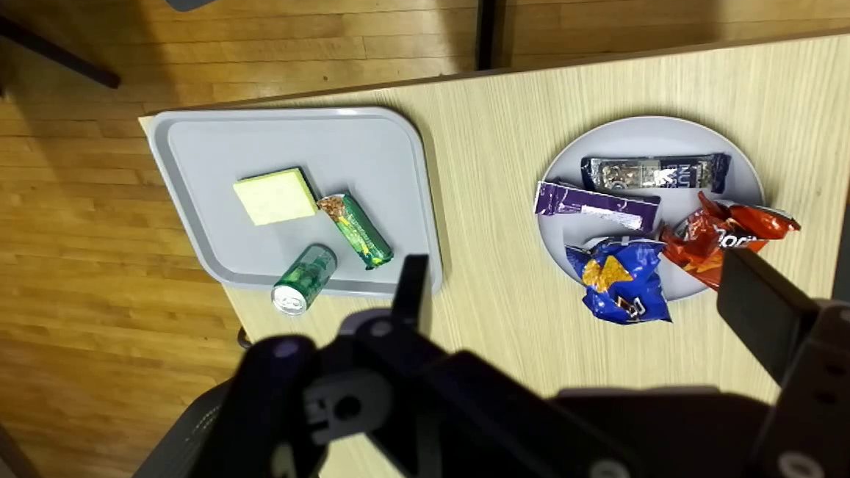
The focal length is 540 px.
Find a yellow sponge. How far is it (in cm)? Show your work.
Pixel: (276, 197)
Opposite edges: (270, 173), (281, 223)
Size in pixels = √((281 − 270)² + (223 − 173)²) = 51 px
Physical size ≈ 7.7 cm
Depth = focal length × physical size / size in pixels = 540 × 7.7 / 51 = 81.5 cm
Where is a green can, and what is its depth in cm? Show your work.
Pixel: (304, 277)
Opposite edges: (280, 310), (329, 248)
Size in pixels = √((329 − 280)² + (310 − 248)²) = 79 px
Physical size ≈ 11.3 cm
Depth = focal length × physical size / size in pixels = 540 × 11.3 / 79 = 77.2 cm
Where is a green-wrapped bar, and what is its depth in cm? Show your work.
Pixel: (356, 228)
Opposite edges: (330, 195), (383, 264)
Size in pixels = √((383 − 330)² + (264 − 195)²) = 87 px
Physical size ≈ 12.3 cm
Depth = focal length × physical size / size in pixels = 540 × 12.3 / 87 = 76.3 cm
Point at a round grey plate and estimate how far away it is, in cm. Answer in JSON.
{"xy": [646, 136], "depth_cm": 61.5}
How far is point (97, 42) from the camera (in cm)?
158.9
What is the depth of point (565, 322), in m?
0.786
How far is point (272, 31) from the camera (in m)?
1.442
